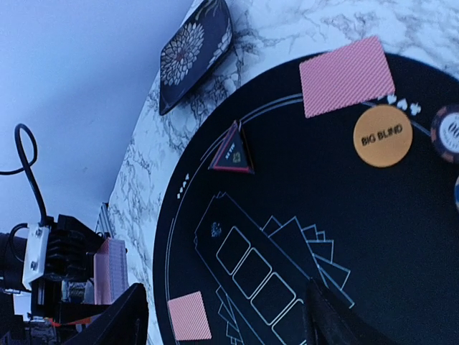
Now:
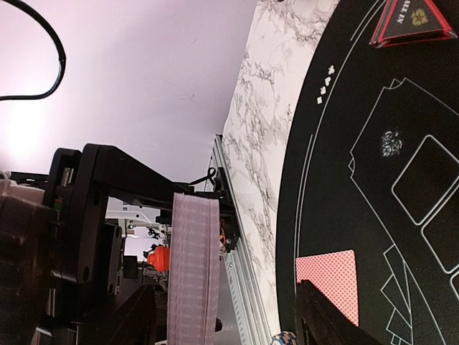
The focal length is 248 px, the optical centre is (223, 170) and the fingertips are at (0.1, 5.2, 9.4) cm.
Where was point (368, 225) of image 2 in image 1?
[206, 275]
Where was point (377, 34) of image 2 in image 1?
[213, 163]
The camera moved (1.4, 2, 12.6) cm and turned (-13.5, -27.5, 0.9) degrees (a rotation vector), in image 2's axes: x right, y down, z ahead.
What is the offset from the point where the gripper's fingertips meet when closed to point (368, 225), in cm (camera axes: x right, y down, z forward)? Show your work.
In image 1: (206, 275)
Lens distortion: too large to triangulate
Depth by eye ≈ 15.4 cm
Right of the camera ≈ 10.4 cm
Down from the camera ≈ 3.9 cm
From the fingertips = (right, down, depth) − fingertips = (10.4, 3.9, 15.4) − (0.1, 5.2, 9.4) = (10.3, -1.3, 6.0) cm
If I closed now, would that point be between the fingertips? no
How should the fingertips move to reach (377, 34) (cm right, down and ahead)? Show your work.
In image 1: (213, 163)
Lens distortion: too large to triangulate
Depth by eye ≈ 13.6 cm
Right of the camera ≈ 11.1 cm
Down from the camera ≈ -9.8 cm
From the fingertips = (right, down, depth) − fingertips = (11.1, -9.8, 13.6) − (0.1, 5.2, 9.4) = (11.0, -15.0, 4.2) cm
If I closed now, would that point be between the fingertips? no
